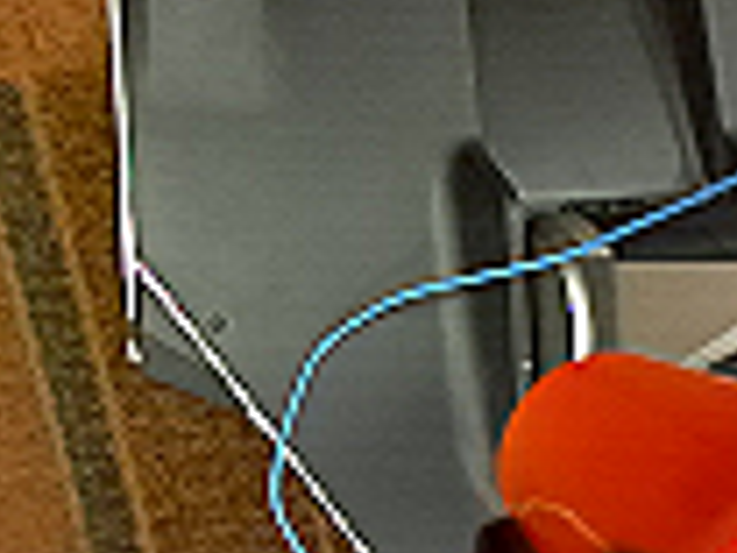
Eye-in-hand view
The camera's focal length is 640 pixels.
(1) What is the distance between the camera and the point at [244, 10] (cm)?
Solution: 41.5 cm
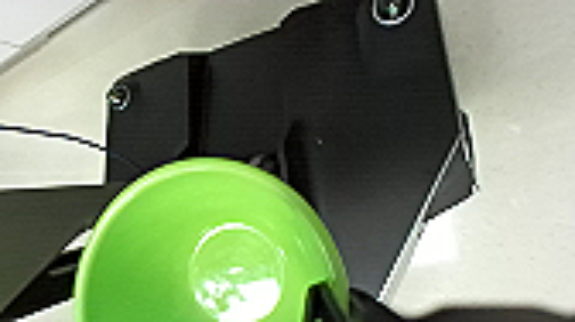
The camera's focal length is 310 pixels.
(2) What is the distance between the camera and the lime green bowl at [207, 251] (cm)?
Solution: 17.8 cm
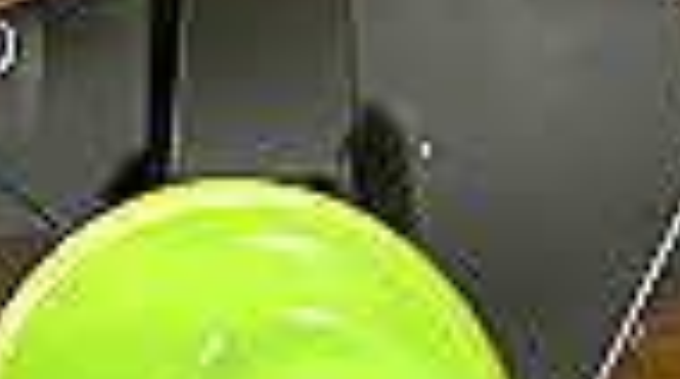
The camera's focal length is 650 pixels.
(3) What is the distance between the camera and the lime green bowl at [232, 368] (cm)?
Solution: 17.1 cm
